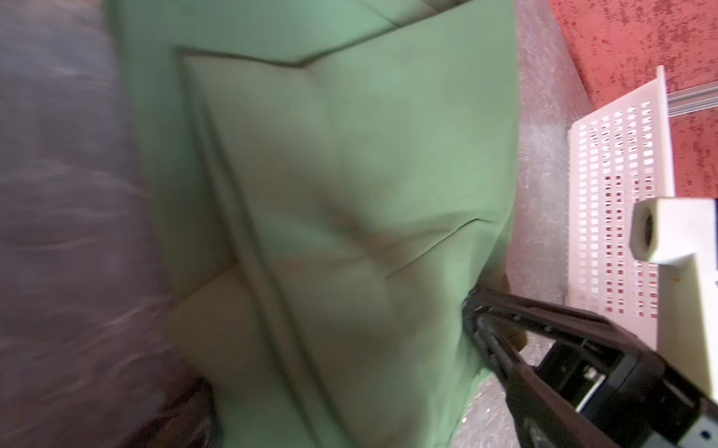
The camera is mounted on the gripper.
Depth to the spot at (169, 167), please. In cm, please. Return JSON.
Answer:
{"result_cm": 9.2}
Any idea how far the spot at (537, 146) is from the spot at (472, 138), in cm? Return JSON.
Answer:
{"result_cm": 23.4}
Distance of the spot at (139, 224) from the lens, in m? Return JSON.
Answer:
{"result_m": 0.087}
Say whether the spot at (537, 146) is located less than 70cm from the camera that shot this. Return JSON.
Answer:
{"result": true}
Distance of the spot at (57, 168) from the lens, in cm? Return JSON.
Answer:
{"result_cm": 7.7}
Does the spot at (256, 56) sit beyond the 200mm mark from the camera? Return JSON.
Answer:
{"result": false}
